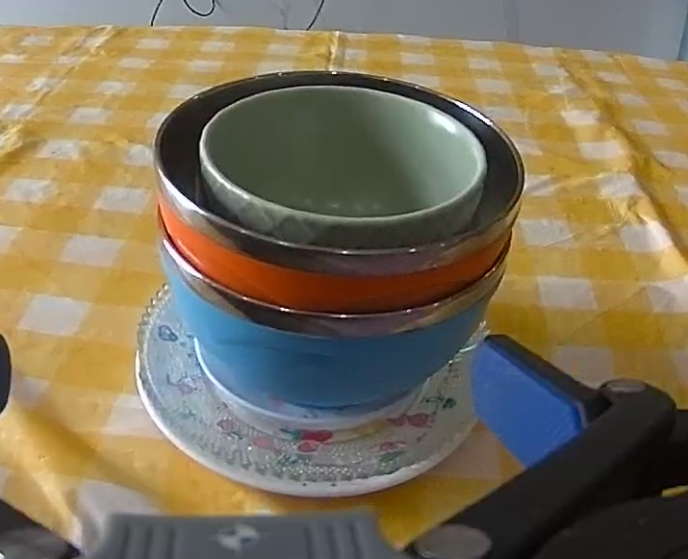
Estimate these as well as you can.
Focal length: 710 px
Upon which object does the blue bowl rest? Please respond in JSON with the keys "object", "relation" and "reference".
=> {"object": "blue bowl", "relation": "on", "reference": "patterned plate"}
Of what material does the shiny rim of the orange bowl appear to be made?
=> Polished metal
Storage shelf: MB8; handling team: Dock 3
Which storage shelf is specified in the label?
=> The specified storage shelf is MB8.
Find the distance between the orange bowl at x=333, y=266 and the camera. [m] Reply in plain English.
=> In camera coordinates, the orange bowl at x=333, y=266 has a depth of 0.192 metres.
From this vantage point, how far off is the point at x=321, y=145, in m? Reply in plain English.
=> The distance from the camera to the point at x=321, y=145 is 0.261 metres.
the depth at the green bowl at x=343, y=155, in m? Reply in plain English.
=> From the viewpoint of this photo, the green bowl at x=343, y=155 is 0.263 metres away.
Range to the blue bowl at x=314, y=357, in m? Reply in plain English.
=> By my estimate, the blue bowl at x=314, y=357 is 0.212 metres from the camera.
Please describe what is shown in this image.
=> A green bowl, an orange bowl and a blue bowl are stacked on a decorated plate on a yellow and white checked tablecloth, with parts of a gripper visible in the foreground.
